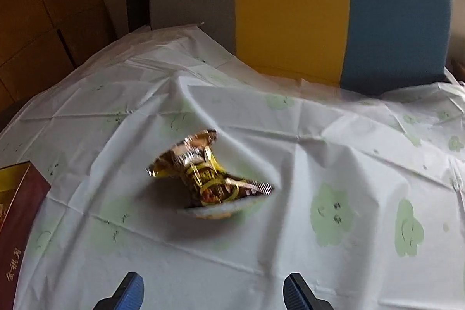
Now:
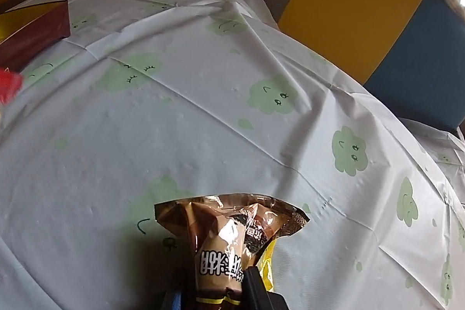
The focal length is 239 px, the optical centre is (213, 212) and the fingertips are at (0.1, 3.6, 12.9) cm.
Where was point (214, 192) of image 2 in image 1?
out of view
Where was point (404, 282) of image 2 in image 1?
out of view
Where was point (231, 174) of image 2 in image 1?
[219, 306]
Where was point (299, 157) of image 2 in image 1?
[277, 258]
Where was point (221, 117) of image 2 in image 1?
[198, 249]
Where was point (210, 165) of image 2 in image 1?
[201, 303]
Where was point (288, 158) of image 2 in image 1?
[266, 266]
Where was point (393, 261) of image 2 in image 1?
[398, 307]
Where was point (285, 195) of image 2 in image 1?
[270, 306]
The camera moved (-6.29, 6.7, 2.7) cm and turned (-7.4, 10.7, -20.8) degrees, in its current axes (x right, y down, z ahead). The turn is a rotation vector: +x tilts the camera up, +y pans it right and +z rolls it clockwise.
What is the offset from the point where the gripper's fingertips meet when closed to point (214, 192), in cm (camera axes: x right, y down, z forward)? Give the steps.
Same point in image 1: out of view, so can't triangulate
Depth ≈ 15.0 cm
Right of the camera = (x − centre x) × depth ÷ focal length = (214 − 213) × 15.0 ÷ 239 = 0.1 cm
Down from the camera = (y − centre y) × depth ÷ focal length = (192 − 212) × 15.0 ÷ 239 = -1.3 cm
From the fingertips = (right, down, depth) − fingertips = (0.1, -1.3, 15.0) − (0.1, 3.6, 12.9) = (0.0, -4.9, 2.1) cm
Between the fingers? no
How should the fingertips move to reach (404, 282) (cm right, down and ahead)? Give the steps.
Same point in image 1: out of view, so can't triangulate
Depth ≈ 16.0 cm
Right of the camera ≈ 17.7 cm
Down from the camera ≈ 6.5 cm
From the fingertips = (right, down, depth) − fingertips = (17.7, 6.5, 16.0) − (0.1, 3.6, 12.9) = (17.6, 2.9, 3.1) cm
Between the fingers? no
